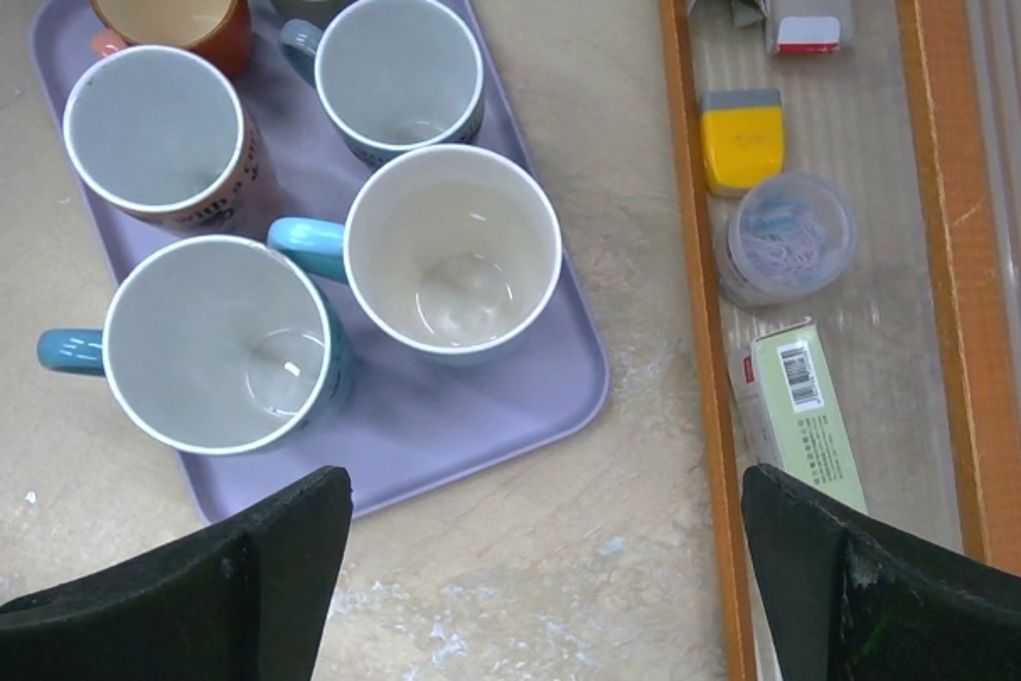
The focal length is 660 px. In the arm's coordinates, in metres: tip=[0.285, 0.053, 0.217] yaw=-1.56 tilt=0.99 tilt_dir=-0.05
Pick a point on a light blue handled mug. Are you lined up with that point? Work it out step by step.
Light blue handled mug: at (395, 68)
Spot straight below the gripper: (514, 472)
Gap right in the picture: about -0.057 m
Gap up in the picture: about 0.185 m
Picture right, in the arm's axes = (cos(yaw), sin(yaw)) = (cos(-1.56), sin(-1.56)) = (0.011, -1.000)
Picture up, in the arm's axes = (-sin(yaw), cos(yaw)) = (1.000, 0.011)
Move = gap right * picture right + gap up * picture up = -0.057 * (0.011, -1.000) + 0.185 * (1.000, 0.011) = (0.184, 0.059) m
Target = tip + move = (0.285, 0.053) + (0.184, 0.059) = (0.469, 0.112) m
Length of the move = sqrt(0.184^2 + 0.059^2) = 0.193 m
Lined up (within 0.02 m)? 0.193 >= 0.02, so no
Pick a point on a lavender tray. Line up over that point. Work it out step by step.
Lavender tray: at (425, 423)
Spot straight below the gripper: (514, 472)
Gap right in the picture: about -0.047 m
Gap up in the picture: about 0.026 m
Picture right, in the arm's axes = (cos(yaw), sin(yaw)) = (cos(-1.56), sin(-1.56)) = (0.011, -1.000)
Picture up, in the arm's axes = (-sin(yaw), cos(yaw)) = (1.000, 0.011)
Move = gap right * picture right + gap up * picture up = -0.047 * (0.011, -1.000) + 0.026 * (1.000, 0.011) = (0.025, 0.047) m
Target = tip + move = (0.285, 0.053) + (0.025, 0.047) = (0.310, 0.100) m
Length of the move = sqrt(0.025^2 + 0.047^2) = 0.053 m
Lined up before the move (within 0.02 m)? 0.053 >= 0.02, so no
